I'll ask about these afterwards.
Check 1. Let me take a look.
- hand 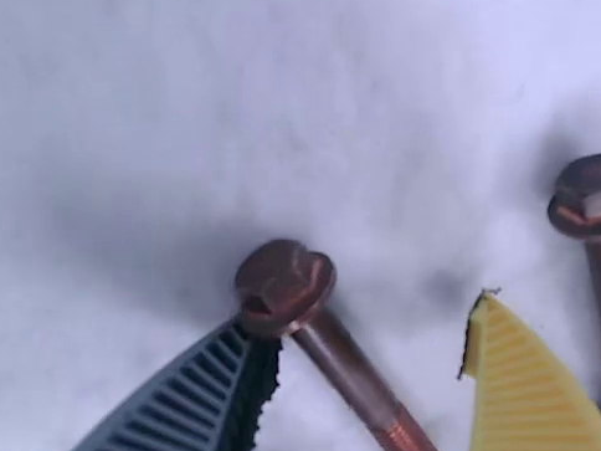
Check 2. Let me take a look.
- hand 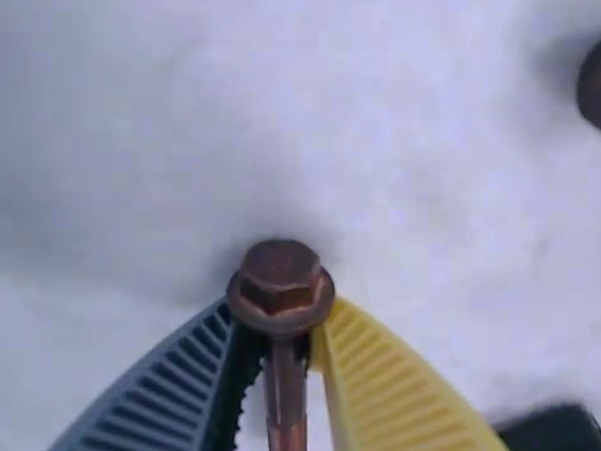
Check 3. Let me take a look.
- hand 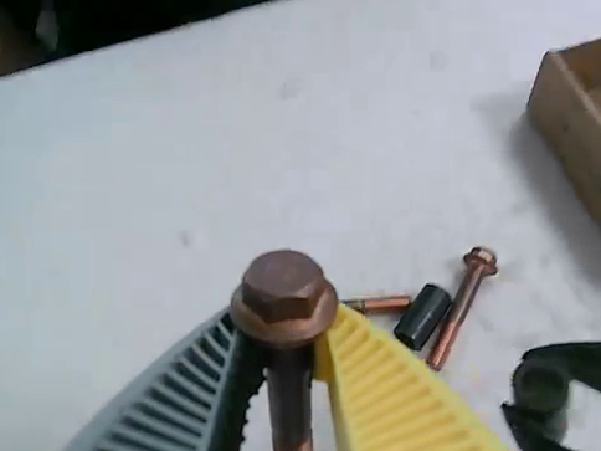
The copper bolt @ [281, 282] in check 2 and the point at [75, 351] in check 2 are 2.3in apart.
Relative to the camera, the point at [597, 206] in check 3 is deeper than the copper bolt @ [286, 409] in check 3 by 7.3in.
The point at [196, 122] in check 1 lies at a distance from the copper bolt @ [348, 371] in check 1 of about 2.4in.
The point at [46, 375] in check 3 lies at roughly 12.7in from the camera.
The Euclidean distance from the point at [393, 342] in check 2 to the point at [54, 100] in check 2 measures 2.9in.
